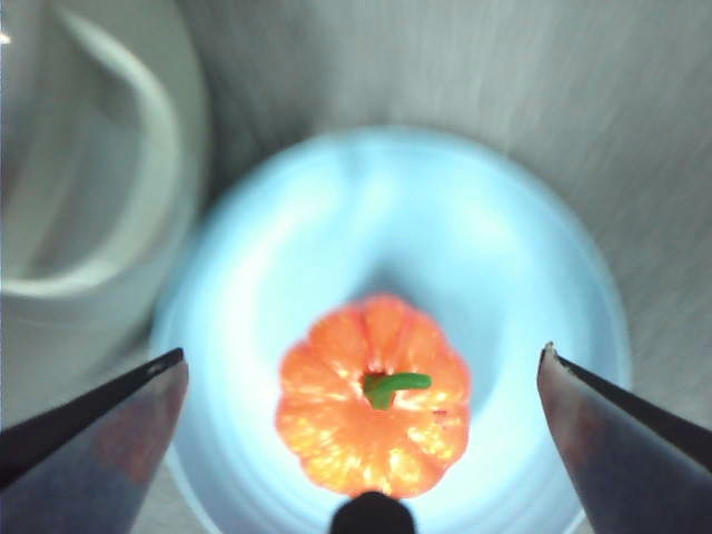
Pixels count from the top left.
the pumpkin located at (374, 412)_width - 7.0 cm
